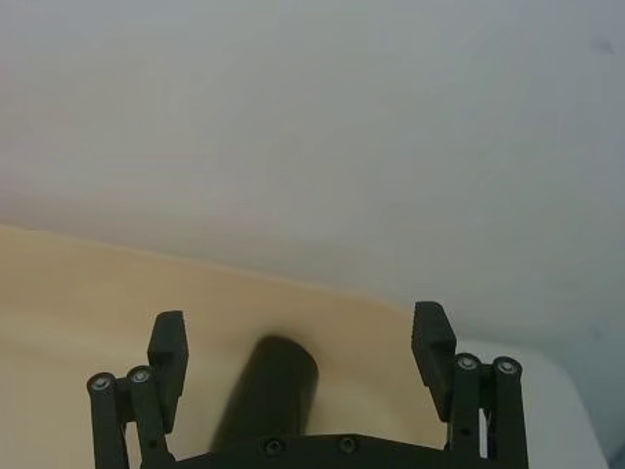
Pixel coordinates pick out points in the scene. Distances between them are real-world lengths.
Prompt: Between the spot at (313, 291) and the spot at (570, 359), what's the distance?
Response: Approximately 9.7in.

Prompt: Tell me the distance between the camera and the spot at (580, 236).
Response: Approximately 14.6in.

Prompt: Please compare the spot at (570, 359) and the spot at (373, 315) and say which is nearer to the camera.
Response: The spot at (373, 315).

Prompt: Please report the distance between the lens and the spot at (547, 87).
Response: Approximately 12.1in.

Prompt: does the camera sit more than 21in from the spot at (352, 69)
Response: No.

